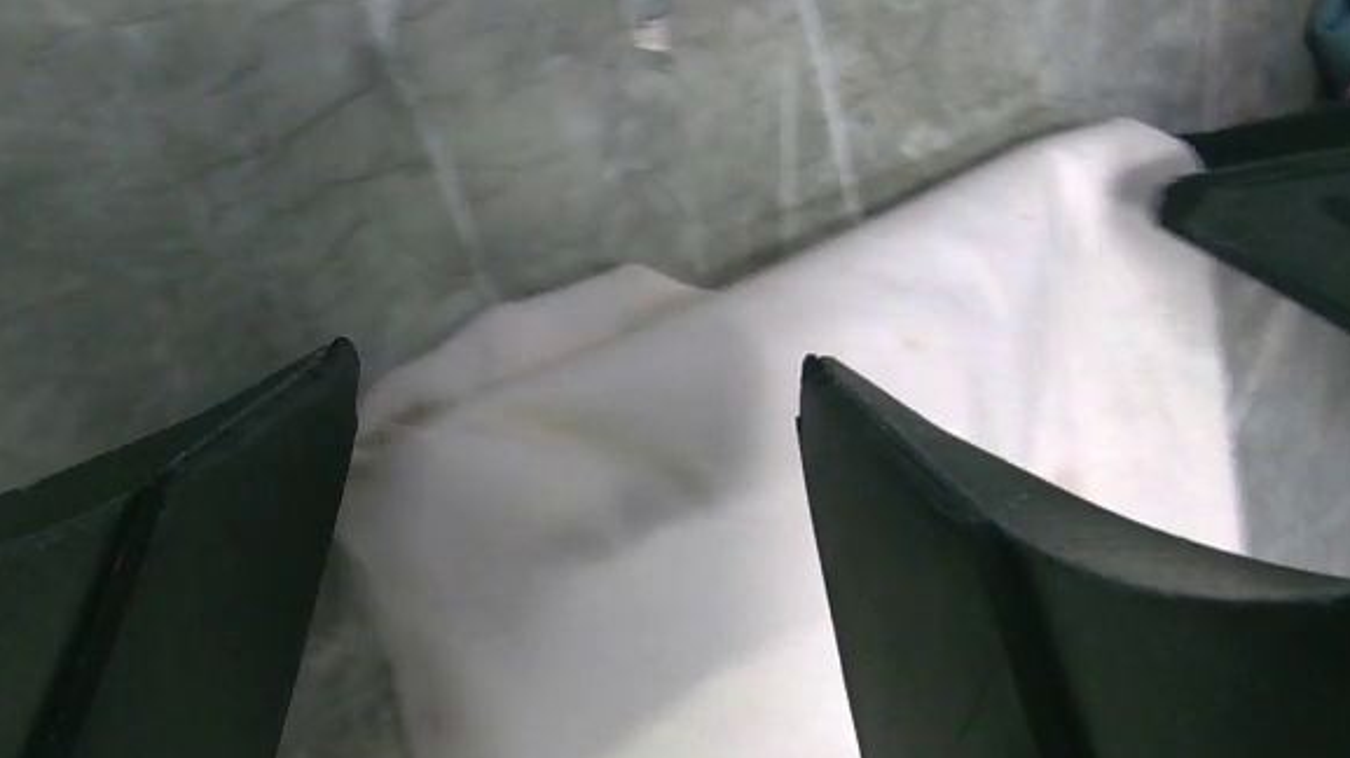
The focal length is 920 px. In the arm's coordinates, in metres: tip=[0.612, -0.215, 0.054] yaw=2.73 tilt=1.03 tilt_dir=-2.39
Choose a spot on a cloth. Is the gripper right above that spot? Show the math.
Cloth: at (576, 527)
Going straight down, the gripper lands at: (516, 362)
Gap right in the picture ≈ 0.006 m
Gap up in the picture ≈ -0.028 m
Picture right, in the arm's axes = (cos(yaw), sin(yaw)) = (cos(2.73), sin(2.73)) = (-0.916, 0.400)
Picture up, in the arm's axes = (-sin(yaw), cos(yaw)) = (-0.400, -0.916)
Move = gap right × picture right + gap up × picture up = 0.006 × (-0.916, 0.400) + (-0.028) × (-0.400, -0.916) = (0.006, 0.028) m
New position = tip + move = (0.612, -0.215) + (0.006, 0.028) = (0.618, -0.187) m
Length of the move = √(0.006² + 0.028²) = 0.029 m
Lined up (within 0.02 m)? 0.029 ≥ 0.02, so no
